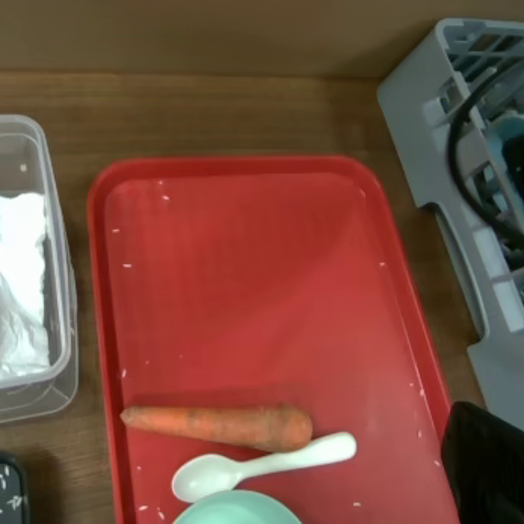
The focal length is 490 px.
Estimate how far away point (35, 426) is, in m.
0.367
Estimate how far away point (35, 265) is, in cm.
38.3
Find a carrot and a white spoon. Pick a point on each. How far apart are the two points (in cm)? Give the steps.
Carrot: at (266, 428), depth ≈ 36.9 cm
White spoon: at (210, 473), depth ≈ 37.0 cm
Difference in the image plane ≈ 5.5 cm
Depth difference = 37.0 - 36.9 = 0.1 cm
Total distance = sqrt(difference in the image plane^2 + depth difference^2) = sqrt(5.5^2 + 0.1^2) = 5.5 cm
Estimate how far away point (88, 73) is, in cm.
49.4
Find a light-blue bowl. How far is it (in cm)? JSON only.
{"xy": [230, 502], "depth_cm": 35.1}
